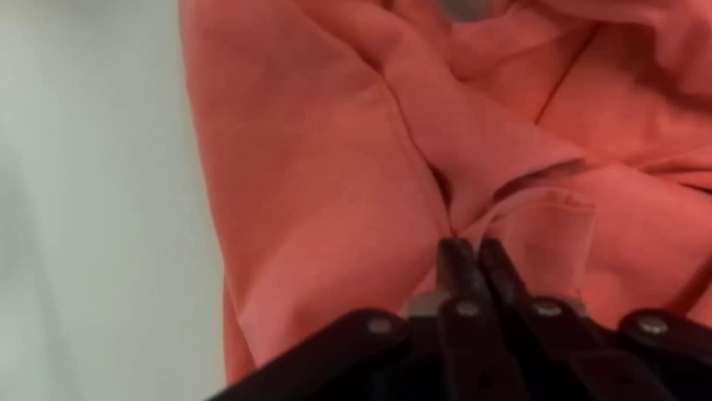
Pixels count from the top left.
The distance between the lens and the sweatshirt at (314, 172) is 0.194 meters.
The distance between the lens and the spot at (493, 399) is 0.093 meters.
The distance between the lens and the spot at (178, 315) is 0.258 meters.
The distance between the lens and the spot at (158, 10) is 0.228 meters.
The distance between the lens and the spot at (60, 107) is 0.242 meters.
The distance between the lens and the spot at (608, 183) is 0.182 meters.
